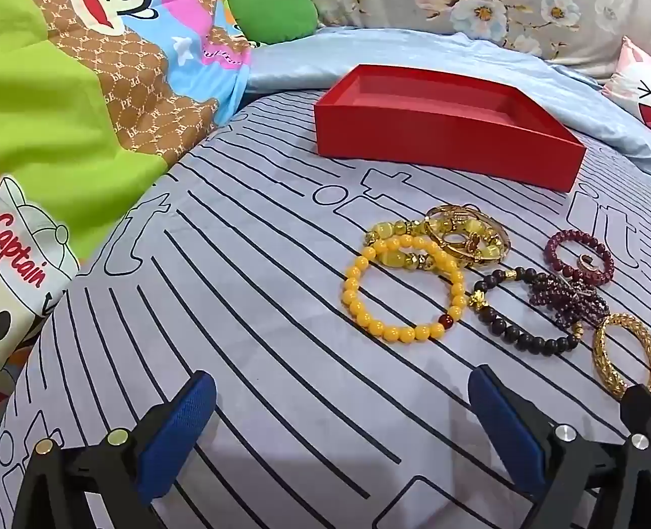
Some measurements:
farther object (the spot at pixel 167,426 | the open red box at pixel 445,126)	the open red box at pixel 445,126
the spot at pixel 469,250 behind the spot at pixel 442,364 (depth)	0.04 m
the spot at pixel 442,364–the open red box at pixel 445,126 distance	0.18 m
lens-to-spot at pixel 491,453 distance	0.10 m
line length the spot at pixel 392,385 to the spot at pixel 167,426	0.09 m
